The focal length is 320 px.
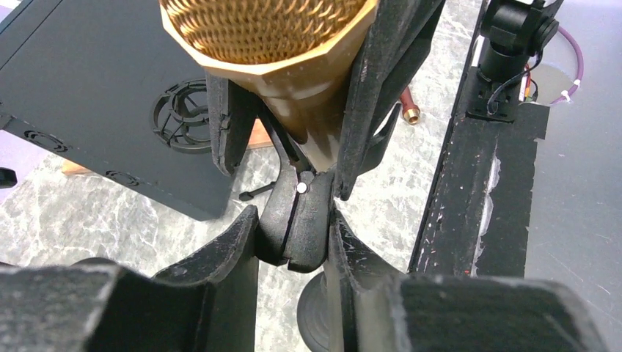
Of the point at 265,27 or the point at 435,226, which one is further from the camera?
the point at 435,226

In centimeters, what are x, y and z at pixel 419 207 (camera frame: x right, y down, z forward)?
(15.1, 4.1, 43.9)

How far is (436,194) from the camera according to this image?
1.464ft

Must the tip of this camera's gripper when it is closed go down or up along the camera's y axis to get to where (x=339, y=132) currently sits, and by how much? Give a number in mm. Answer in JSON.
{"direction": "up", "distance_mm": 35}

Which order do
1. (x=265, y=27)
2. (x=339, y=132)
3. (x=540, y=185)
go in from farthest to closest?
(x=540, y=185)
(x=339, y=132)
(x=265, y=27)

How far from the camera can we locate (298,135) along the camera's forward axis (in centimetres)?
12.4

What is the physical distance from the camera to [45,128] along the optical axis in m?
0.301

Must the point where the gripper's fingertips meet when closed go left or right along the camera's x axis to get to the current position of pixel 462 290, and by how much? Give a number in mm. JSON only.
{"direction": "right", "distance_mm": 22}

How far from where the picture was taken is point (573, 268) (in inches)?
14.43

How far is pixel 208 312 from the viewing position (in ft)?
0.182

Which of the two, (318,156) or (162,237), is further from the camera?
(162,237)

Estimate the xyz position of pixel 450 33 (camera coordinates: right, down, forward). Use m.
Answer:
(0.272, -0.280, 0.607)

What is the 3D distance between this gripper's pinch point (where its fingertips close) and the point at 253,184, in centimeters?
36.6

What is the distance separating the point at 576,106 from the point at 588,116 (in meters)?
0.022

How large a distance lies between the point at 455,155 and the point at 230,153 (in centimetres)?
43.4

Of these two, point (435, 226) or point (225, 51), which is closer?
point (225, 51)

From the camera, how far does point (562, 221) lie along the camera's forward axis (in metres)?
0.395

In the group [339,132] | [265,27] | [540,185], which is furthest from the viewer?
[540,185]

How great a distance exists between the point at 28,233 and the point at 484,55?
0.815 meters

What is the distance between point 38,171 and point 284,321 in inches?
22.40

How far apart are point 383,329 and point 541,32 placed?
51.4 centimetres

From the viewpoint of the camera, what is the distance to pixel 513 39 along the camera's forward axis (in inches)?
16.72

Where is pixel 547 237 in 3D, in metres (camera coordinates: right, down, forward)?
(0.294, 0.073, 0.388)

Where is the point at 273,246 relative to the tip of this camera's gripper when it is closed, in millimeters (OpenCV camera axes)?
(-8, 8, -29)

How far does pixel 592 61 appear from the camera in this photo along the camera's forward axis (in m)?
0.509

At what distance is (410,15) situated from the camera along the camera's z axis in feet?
0.271

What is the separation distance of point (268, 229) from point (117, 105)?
33.0 cm
